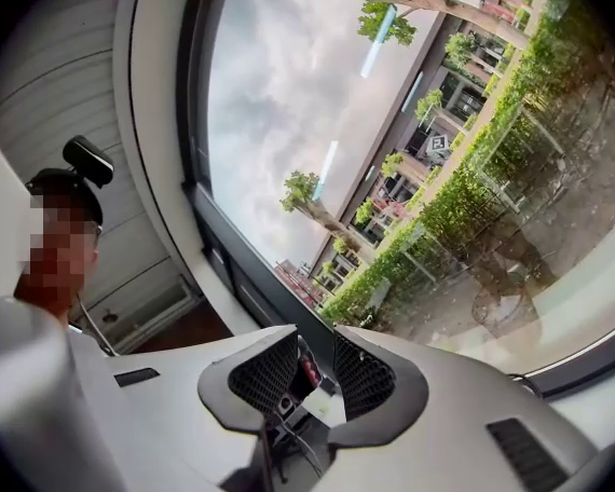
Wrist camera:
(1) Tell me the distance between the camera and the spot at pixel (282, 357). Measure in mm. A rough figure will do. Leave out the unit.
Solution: 82
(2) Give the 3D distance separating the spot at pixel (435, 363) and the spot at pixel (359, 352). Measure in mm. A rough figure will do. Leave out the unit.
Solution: 33
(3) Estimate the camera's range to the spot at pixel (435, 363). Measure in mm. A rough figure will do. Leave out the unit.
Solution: 45
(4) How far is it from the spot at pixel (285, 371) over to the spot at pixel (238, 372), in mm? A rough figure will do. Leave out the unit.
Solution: 42
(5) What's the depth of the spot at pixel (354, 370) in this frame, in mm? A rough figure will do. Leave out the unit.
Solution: 70
